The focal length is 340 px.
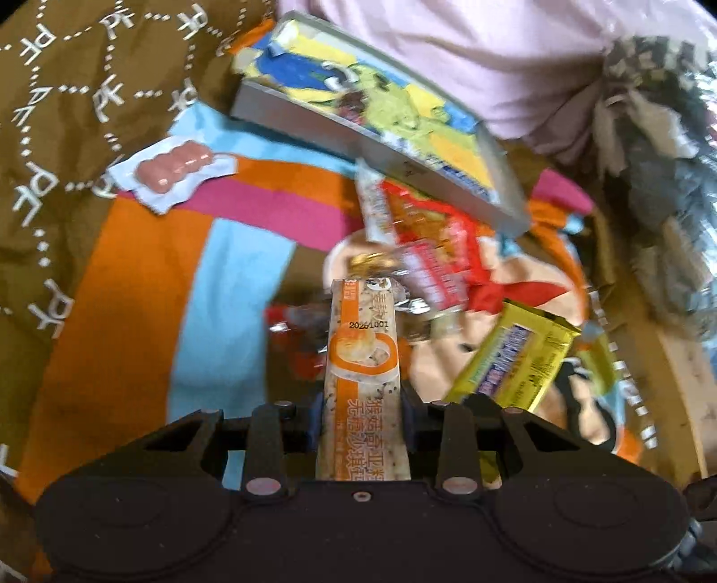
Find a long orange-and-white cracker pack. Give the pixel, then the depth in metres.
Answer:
(363,359), 0.146 metres

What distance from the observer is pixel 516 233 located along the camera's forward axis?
37.3 cm

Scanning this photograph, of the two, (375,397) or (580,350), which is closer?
(375,397)

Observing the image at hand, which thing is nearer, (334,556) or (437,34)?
(334,556)

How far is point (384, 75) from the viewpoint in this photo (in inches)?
15.54

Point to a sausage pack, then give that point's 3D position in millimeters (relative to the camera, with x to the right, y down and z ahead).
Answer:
(175, 168), at (-129, -97, 190)

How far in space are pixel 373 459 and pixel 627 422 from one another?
37.5 cm

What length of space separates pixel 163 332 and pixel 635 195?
0.61m

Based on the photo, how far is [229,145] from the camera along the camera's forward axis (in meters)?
0.24

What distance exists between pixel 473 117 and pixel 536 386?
47.2cm

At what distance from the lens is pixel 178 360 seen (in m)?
0.17

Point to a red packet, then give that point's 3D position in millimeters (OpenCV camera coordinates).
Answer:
[430,228], at (63, -76, 304)

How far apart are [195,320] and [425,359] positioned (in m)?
0.19

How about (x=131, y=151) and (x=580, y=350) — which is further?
(x=580, y=350)

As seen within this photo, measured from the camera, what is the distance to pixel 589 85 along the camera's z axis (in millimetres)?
443

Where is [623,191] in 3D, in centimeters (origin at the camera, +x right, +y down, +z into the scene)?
(42.9, -19.5, 40.4)

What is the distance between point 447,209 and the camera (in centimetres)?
33.0

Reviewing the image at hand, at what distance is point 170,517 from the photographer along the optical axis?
0.04 meters

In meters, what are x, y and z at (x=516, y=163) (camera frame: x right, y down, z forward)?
(0.227, -0.216, 0.427)

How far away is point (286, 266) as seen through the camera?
9.21 inches
